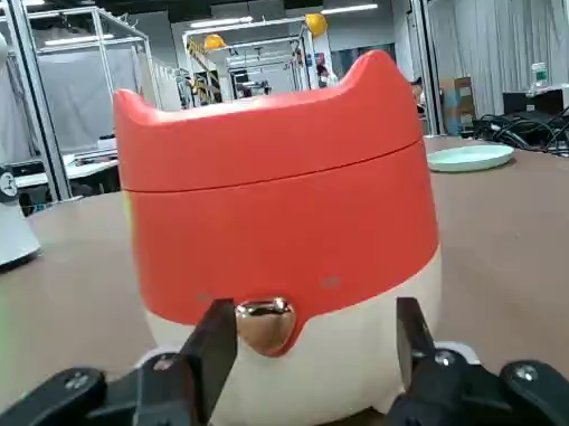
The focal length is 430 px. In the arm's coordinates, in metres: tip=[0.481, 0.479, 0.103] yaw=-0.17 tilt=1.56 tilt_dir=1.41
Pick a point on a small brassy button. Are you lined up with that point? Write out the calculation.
Small brassy button: pixel (265, 323)
Going straight down, the gripper lands: below the picture
Offset right in the picture ~ -0.026 m
Offset up in the picture ~ 0.020 m
Picture right, in the arm's axes = (cos(yaw), sin(yaw)) = (cos(-0.17), sin(-0.17)) = (0.986, -0.169)
Picture up, in the arm's axes = (-sin(yaw), cos(yaw)) = (0.169, 0.986)
Move = offset right * picture right + offset up * picture up = -0.026 * (0.986, -0.169) + 0.020 * (0.169, 0.986) = (-0.022, 0.024) m
New position = tip + move = (0.481, 0.479) + (-0.022, 0.024) = (0.459, 0.503) m
Distance to move = sqrt((-0.022)**2 + 0.024**2) = 0.033 m
Lined up (within 0.02 m)? 0.033 >= 0.02, so no
